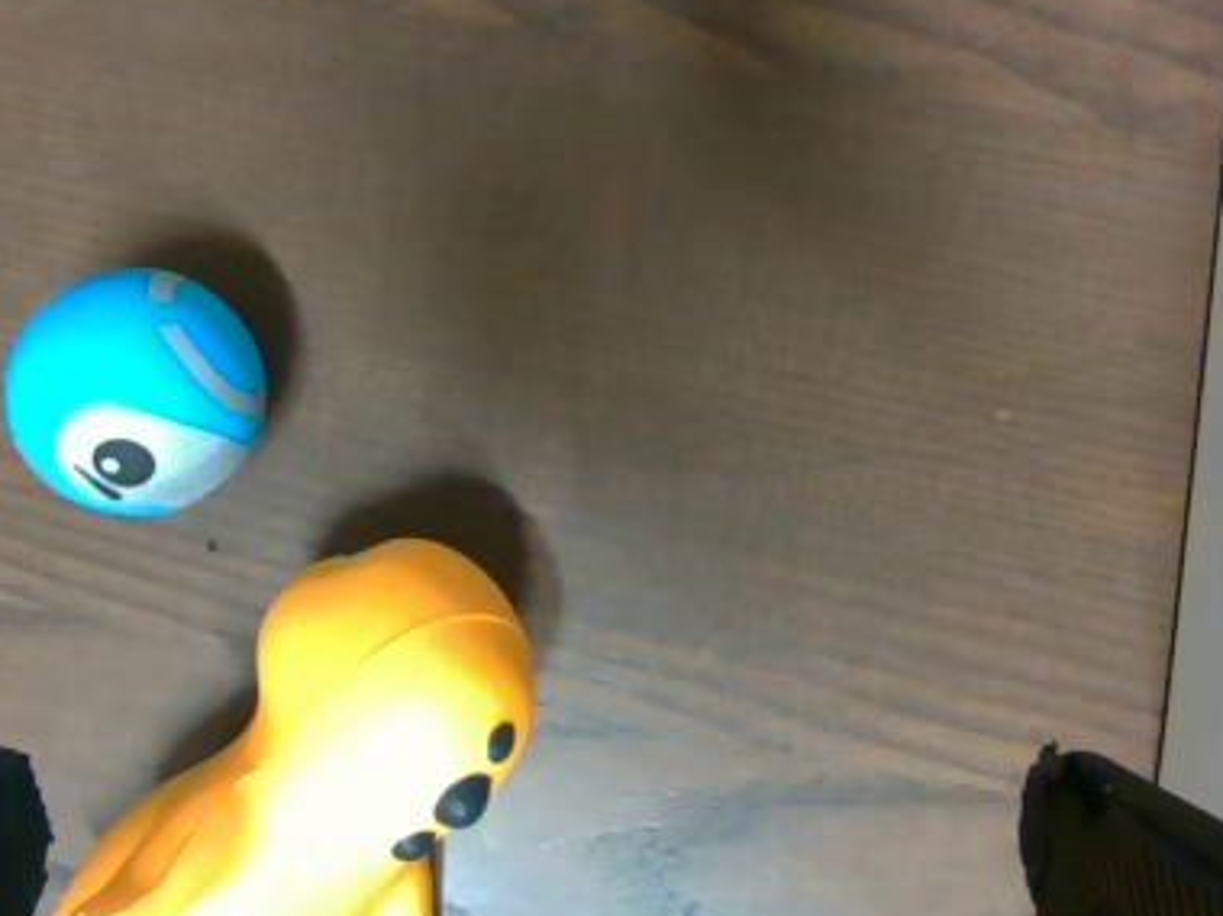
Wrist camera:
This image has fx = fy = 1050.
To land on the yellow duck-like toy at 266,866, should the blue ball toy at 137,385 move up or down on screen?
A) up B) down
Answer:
B
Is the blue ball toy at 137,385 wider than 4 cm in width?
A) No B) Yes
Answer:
B
